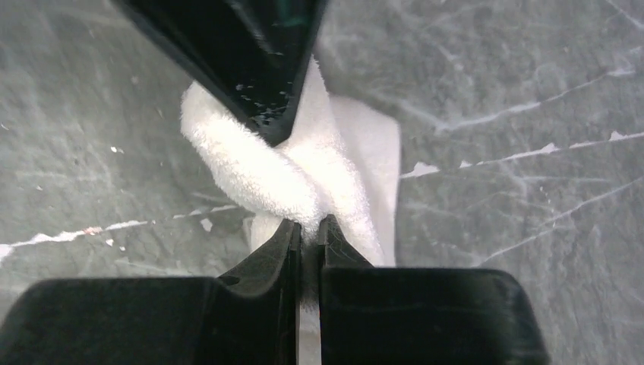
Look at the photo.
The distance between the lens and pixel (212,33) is 9.5 centimeters.
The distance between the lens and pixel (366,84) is 24.7 centimeters.
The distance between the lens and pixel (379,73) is 24.9 centimeters.
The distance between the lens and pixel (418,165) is 25.5 centimeters.
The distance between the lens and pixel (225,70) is 10.6 centimeters.
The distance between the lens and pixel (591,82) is 29.0 centimeters.
